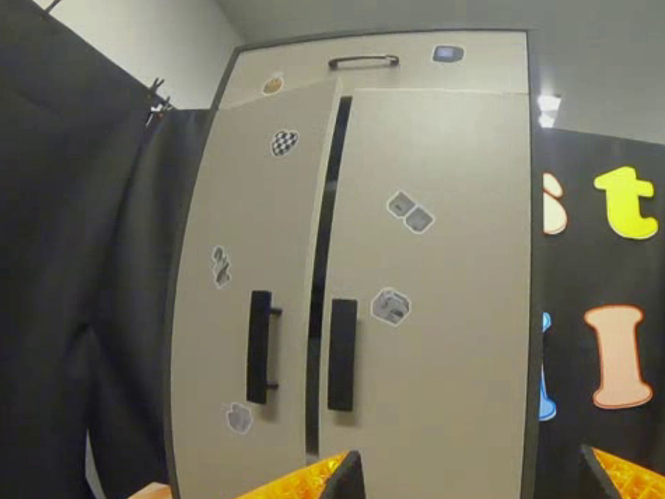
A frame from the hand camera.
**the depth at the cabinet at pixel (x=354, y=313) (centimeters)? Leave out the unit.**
55.3

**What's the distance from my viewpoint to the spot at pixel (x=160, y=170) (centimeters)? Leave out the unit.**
157.4

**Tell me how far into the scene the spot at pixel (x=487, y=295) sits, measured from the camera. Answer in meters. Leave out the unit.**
0.523

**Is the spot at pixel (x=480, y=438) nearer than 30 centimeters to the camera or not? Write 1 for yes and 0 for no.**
0

